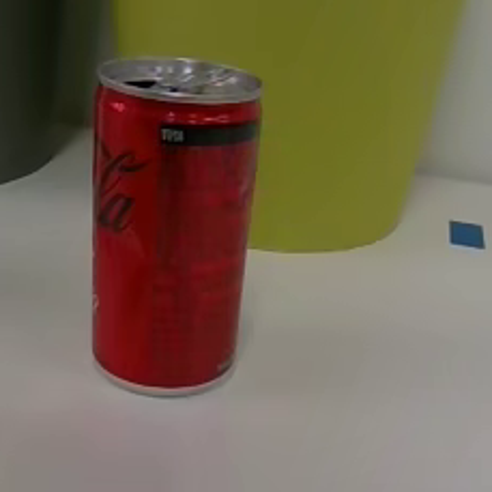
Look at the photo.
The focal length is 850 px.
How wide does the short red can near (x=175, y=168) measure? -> ~4.9 cm
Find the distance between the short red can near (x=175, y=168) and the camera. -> ~25.0 cm
